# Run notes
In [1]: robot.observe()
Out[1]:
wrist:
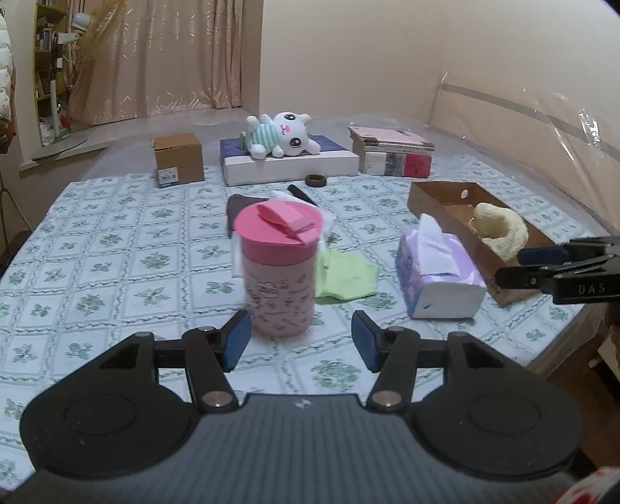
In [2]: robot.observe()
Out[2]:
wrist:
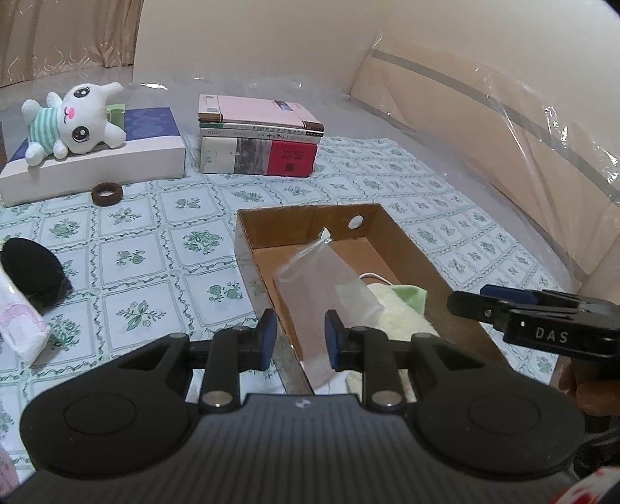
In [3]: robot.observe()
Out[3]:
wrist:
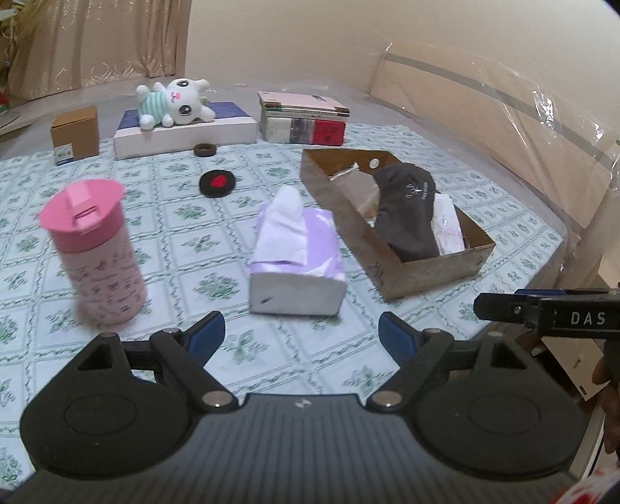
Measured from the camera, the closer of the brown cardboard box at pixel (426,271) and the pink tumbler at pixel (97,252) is the pink tumbler.
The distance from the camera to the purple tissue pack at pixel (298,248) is 30 cm.
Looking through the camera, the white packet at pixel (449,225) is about 41 cm away.
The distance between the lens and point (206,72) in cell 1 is 178 cm.
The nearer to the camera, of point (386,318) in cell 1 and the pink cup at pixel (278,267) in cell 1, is the pink cup at pixel (278,267) in cell 1.
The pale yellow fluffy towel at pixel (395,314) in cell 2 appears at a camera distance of 22 cm.
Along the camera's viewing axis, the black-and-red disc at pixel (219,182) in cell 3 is 50 cm out.
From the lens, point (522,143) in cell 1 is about 116 cm away.
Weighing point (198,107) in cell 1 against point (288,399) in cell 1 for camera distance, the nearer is point (288,399) in cell 1.
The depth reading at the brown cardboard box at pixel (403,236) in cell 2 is 38 cm.
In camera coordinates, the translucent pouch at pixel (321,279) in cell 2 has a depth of 29 cm.
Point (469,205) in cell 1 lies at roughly 66 cm from the camera.
